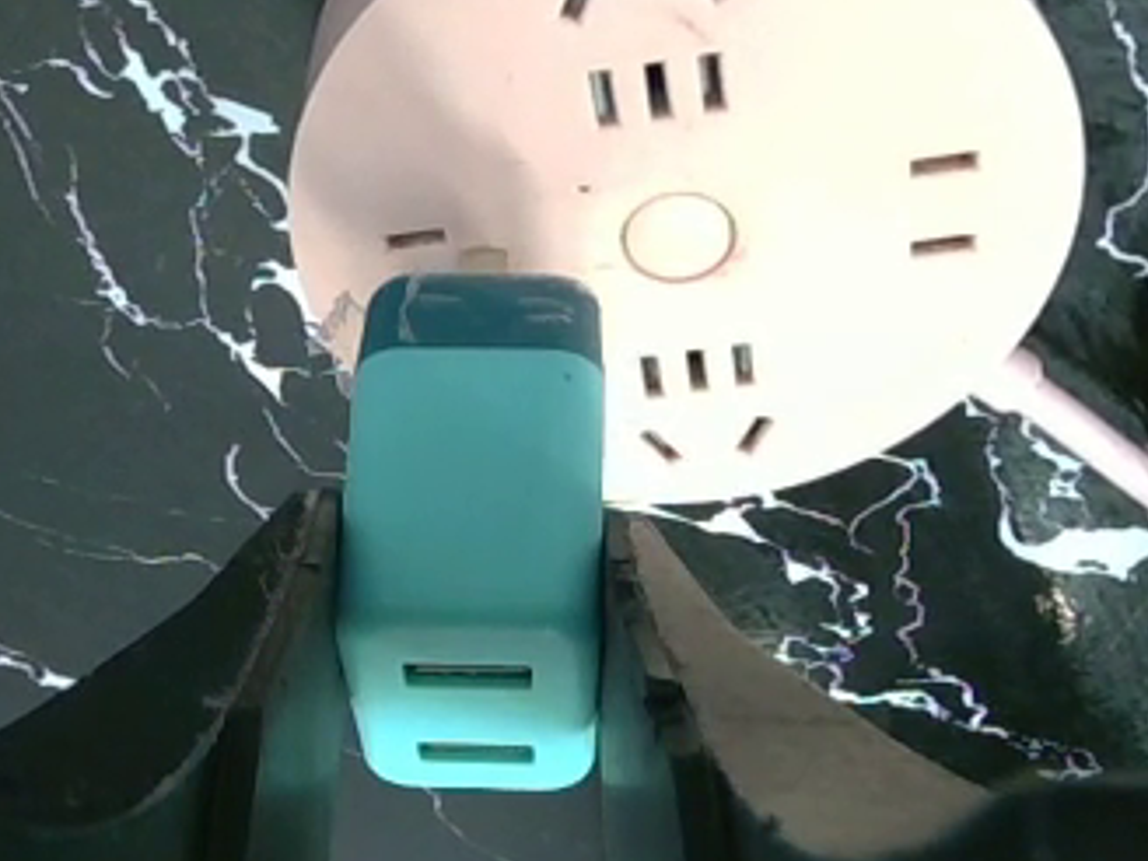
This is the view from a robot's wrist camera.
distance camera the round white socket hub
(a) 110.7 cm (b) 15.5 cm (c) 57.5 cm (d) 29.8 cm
(b) 15.5 cm
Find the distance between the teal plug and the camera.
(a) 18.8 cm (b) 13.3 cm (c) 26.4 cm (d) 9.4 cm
(b) 13.3 cm
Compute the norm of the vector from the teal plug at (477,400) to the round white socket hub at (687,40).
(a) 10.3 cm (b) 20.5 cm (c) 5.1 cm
(c) 5.1 cm
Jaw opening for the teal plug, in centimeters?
2.4 cm
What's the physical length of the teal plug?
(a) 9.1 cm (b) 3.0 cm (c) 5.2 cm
(c) 5.2 cm
